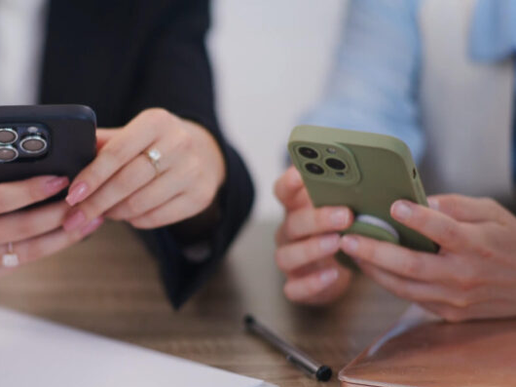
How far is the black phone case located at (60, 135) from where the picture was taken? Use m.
0.749
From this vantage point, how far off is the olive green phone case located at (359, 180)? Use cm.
77.3
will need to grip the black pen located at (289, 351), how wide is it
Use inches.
0.4
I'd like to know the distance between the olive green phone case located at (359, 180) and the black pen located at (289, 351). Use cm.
13.5
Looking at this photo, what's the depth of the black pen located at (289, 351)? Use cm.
79.7
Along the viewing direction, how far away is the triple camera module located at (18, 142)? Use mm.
745
